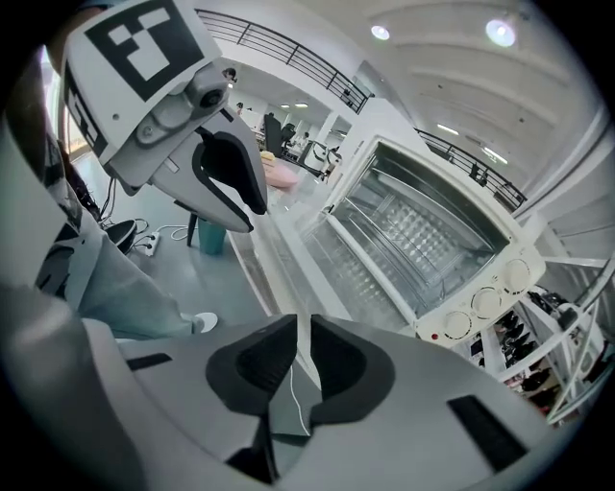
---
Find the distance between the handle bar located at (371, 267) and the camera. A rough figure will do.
0.29 metres
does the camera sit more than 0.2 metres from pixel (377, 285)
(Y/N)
Y
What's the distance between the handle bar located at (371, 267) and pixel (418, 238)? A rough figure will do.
0.25 metres
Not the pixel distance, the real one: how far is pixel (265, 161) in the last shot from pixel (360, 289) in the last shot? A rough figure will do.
0.44 metres
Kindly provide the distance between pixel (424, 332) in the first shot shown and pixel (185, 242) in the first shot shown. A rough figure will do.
1.36 metres
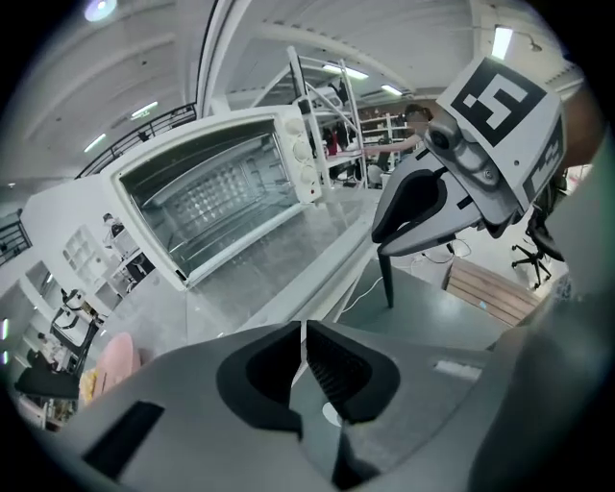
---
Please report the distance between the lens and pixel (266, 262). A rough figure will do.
0.25 metres
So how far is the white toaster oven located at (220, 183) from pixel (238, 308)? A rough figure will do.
0.41 metres
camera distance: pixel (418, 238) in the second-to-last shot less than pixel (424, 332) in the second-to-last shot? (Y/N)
N
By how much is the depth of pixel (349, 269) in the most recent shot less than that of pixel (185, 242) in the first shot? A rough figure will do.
0.75 metres
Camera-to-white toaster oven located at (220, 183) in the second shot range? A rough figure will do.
0.41 metres
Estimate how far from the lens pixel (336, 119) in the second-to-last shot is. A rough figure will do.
4.37 metres
